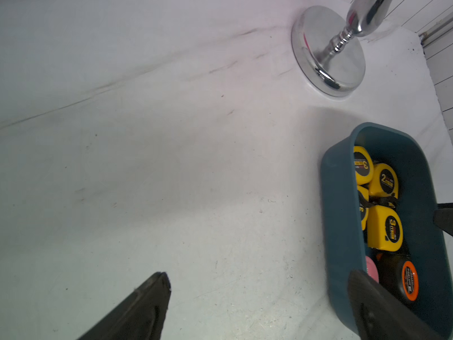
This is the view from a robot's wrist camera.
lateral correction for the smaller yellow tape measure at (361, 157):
right
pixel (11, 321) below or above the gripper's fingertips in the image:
below
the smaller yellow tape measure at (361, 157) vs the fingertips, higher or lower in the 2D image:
higher
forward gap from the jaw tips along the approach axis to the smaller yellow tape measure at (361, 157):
18.2 cm
